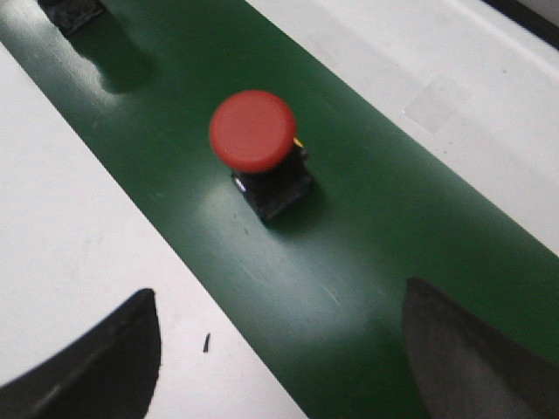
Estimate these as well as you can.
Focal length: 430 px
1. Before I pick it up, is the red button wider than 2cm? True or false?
True
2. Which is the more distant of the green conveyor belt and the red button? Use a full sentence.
Looking at the green conveyor belt and the red button, the one further back is the green conveyor belt.
